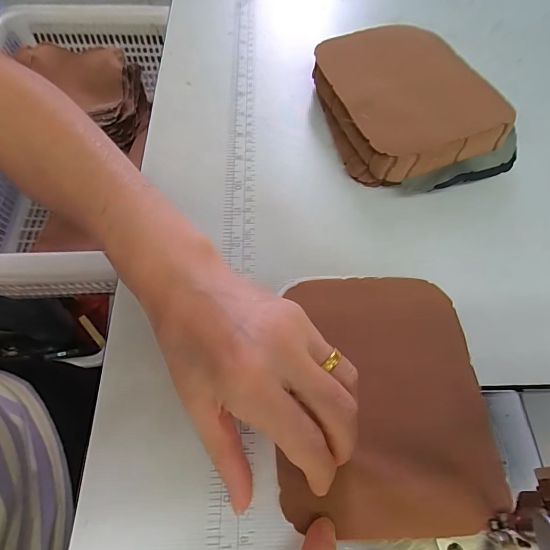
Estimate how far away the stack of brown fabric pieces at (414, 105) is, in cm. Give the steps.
Endpoints: (343, 164), (512, 106)
True size ≈ 14.7 cm
Size in the image = √((512 − 343)² + (164 − 106)²) = 179 px
Focal length ≈ 390 px
Depth = focal length × true size / size in the image = 390 × 14.7 / 179 = 32.0 cm
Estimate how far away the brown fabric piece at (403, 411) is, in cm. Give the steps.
Endpoints: (393, 277), (393, 540)
True size ≈ 15.1 cm
Size in the image = 540 − 277 = 263 px
Depth = focal length × true size / size in the image = 390 × 15.1 / 263 = 22.4 cm
